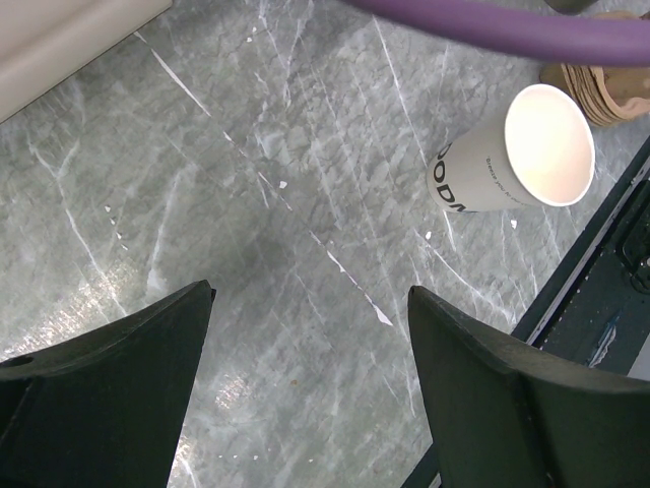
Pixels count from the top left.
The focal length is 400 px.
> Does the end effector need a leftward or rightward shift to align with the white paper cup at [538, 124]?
right
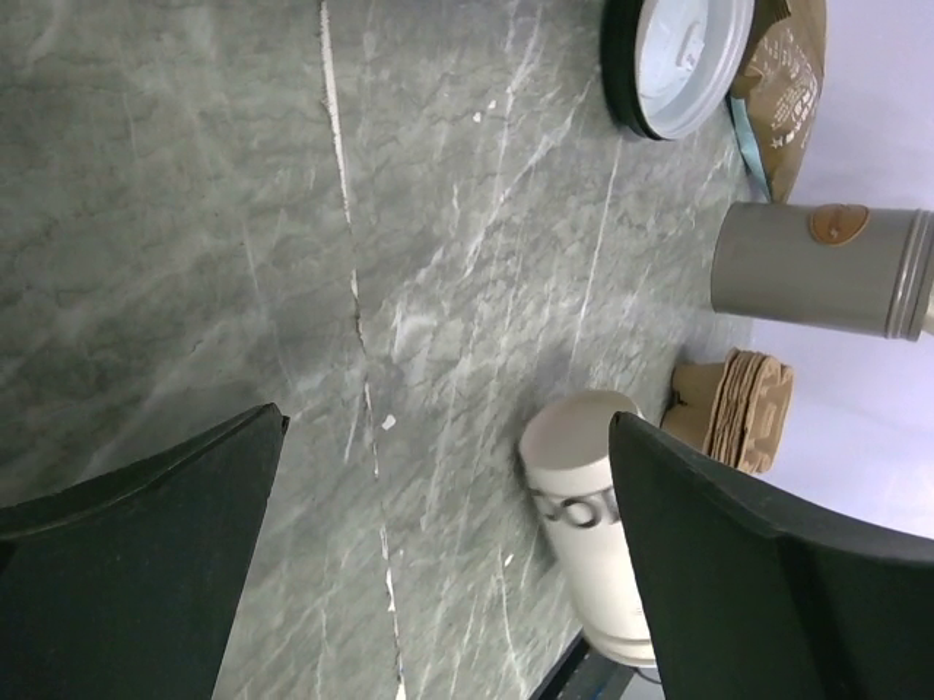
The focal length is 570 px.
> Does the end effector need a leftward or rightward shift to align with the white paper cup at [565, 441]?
right
